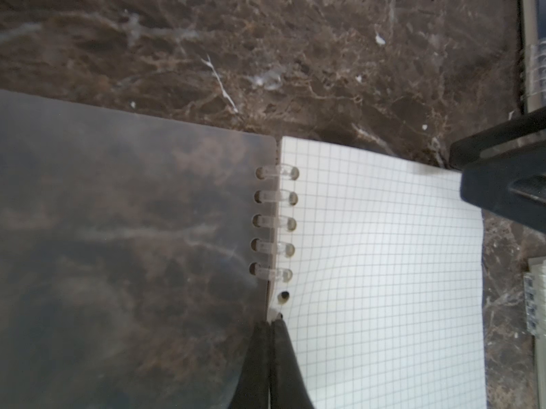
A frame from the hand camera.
Taking depth into account, the spot at pixel 374,147 and the spot at pixel 508,199 are 6 cm apart.
The distance from the camera to the spot at pixel 302,182 exceeds that to the spot at pixel 59,222 by 3 cm.
Of the spot at pixel 343,41 and the spot at pixel 261,89, the one nearer the lens is the spot at pixel 261,89.
